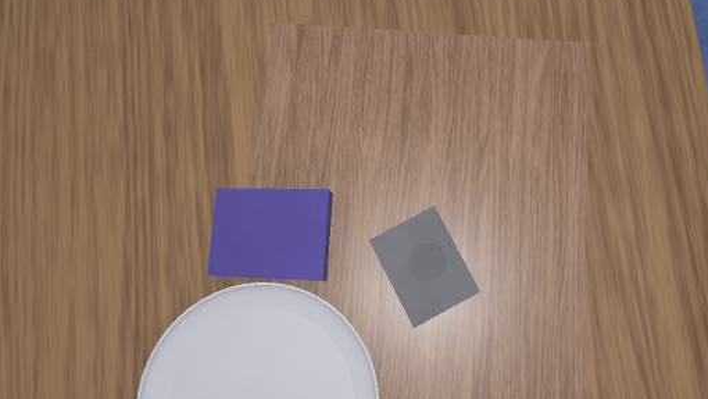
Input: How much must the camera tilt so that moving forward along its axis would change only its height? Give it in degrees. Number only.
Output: 8
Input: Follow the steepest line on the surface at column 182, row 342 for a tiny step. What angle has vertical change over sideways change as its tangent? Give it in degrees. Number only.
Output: 23
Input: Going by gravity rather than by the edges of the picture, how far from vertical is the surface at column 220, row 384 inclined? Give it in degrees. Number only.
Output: 90
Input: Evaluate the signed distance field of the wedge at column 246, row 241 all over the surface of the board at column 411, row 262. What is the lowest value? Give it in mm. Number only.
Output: 37
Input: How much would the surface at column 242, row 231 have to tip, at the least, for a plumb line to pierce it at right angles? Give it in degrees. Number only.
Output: 15
